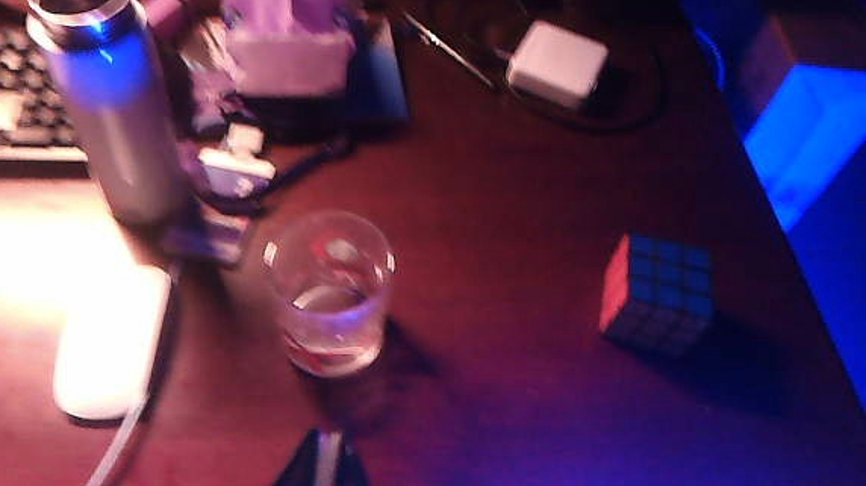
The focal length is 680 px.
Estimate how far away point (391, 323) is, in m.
0.51
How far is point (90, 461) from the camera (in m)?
0.43
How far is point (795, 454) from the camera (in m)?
0.46
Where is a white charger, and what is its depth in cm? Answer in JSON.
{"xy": [554, 65], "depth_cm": 66.4}
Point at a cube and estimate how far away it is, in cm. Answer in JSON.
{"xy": [659, 308], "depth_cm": 46.2}
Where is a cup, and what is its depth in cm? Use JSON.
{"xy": [329, 262], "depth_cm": 49.4}
